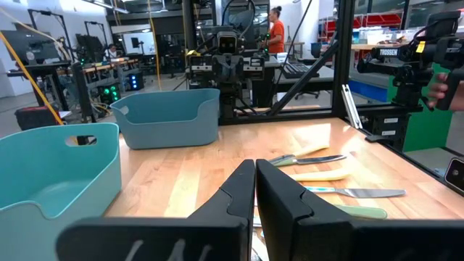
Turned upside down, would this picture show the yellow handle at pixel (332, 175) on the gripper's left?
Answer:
Yes
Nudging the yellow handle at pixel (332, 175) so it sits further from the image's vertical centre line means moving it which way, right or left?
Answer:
Right
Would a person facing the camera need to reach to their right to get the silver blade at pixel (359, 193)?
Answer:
No
